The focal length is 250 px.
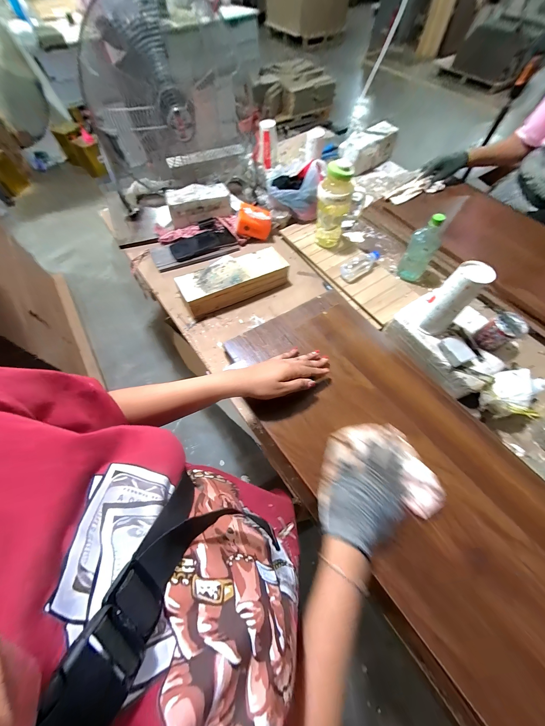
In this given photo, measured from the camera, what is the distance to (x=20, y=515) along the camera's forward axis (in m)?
0.147

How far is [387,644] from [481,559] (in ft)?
4.133

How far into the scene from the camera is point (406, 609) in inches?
12.52

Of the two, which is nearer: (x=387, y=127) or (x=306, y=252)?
(x=306, y=252)

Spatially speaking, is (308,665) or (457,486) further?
(457,486)

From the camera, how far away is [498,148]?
2.971 ft

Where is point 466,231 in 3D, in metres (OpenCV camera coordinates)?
(0.806, -0.548, 1.022)

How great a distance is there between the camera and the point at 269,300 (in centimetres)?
81.2

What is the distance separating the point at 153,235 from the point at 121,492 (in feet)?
3.294

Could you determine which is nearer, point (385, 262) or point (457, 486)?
point (457, 486)

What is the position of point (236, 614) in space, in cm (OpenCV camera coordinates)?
(-2.7, 18.8, 18.4)

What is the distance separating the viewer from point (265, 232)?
960 millimetres

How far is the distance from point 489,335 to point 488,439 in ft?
0.902

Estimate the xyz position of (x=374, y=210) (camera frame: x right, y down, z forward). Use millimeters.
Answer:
(414, -622, 1001)

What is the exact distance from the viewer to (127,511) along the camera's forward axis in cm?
19.7

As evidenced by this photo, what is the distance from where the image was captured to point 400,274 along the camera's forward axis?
2.870 feet

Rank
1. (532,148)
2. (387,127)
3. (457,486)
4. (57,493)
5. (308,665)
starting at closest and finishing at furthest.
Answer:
1. (57,493)
2. (308,665)
3. (457,486)
4. (532,148)
5. (387,127)

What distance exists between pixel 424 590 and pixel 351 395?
0.285 m

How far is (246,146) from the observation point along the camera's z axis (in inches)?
41.58

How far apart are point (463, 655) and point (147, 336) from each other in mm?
2219

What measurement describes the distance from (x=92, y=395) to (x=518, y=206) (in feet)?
4.589

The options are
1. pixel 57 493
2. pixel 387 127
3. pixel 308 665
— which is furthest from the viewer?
pixel 387 127

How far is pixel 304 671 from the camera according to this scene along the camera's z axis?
0.821ft
